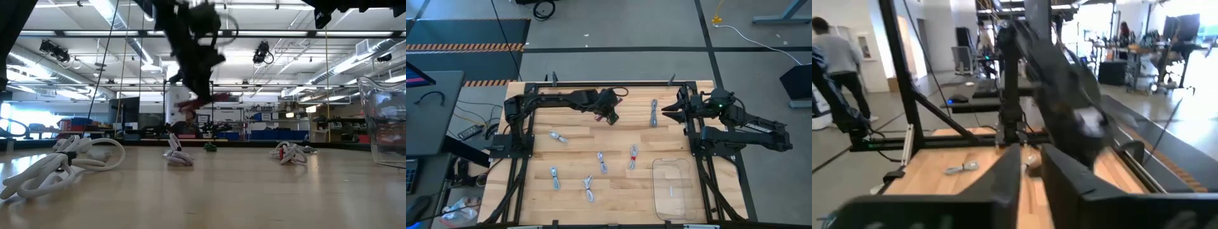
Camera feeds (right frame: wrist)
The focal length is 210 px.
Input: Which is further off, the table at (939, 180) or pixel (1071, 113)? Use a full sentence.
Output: In this photo, of the table at (939, 180) and pixel (1071, 113), the more distant one is the table at (939, 180).
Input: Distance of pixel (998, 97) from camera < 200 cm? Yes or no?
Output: Yes.
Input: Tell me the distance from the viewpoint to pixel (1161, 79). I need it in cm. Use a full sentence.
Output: From the viewpoint of this photo, pixel (1161, 79) is 418.1 cm away.
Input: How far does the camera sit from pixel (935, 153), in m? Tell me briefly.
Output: The distance between the lens and pixel (935, 153) is 0.763 m.
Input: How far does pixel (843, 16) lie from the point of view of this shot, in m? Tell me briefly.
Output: The camera is separated from pixel (843, 16) by 4.426 m.
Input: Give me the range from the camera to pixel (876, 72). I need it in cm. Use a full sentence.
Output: From the viewpoint of this photo, pixel (876, 72) is 494.4 cm away.
